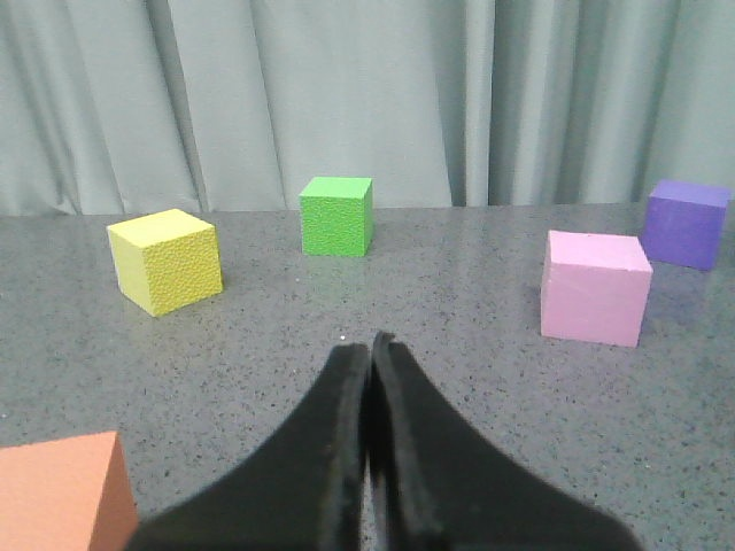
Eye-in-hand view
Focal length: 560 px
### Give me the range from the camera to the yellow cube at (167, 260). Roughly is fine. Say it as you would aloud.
Forty-three centimetres

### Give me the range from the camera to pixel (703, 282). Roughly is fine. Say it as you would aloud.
Forty-eight centimetres

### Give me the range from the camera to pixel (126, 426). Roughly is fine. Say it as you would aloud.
Thirty-two centimetres

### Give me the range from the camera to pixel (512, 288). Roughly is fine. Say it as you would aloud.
Forty-seven centimetres

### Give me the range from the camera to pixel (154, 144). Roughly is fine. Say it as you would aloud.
Sixty-two centimetres

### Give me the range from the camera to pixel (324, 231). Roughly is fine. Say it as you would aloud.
Fifty-three centimetres

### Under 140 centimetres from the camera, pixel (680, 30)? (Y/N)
Y

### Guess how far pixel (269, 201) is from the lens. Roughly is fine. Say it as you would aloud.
Sixty-six centimetres

